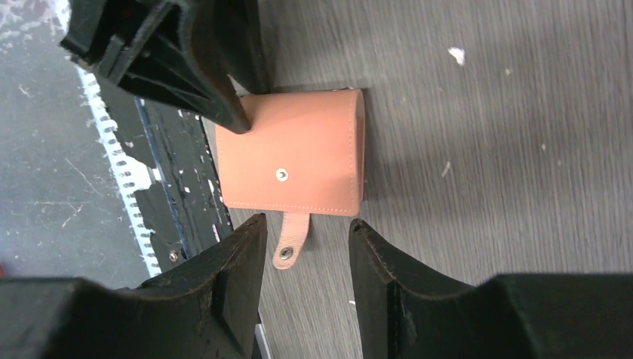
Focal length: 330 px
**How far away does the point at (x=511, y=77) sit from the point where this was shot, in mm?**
174 mm

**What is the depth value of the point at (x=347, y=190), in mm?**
195 mm

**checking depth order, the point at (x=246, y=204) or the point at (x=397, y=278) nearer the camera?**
the point at (x=397, y=278)

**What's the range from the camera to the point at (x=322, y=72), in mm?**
214 mm

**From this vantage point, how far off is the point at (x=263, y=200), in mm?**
224 mm

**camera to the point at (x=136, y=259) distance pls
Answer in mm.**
343 mm

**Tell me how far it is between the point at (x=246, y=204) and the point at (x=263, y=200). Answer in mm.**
16 mm

